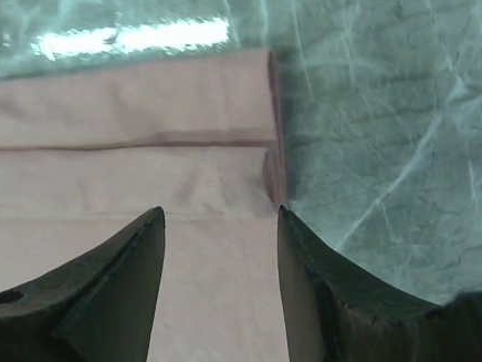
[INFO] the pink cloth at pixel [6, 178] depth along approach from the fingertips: 6.1 cm
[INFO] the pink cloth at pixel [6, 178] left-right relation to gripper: left
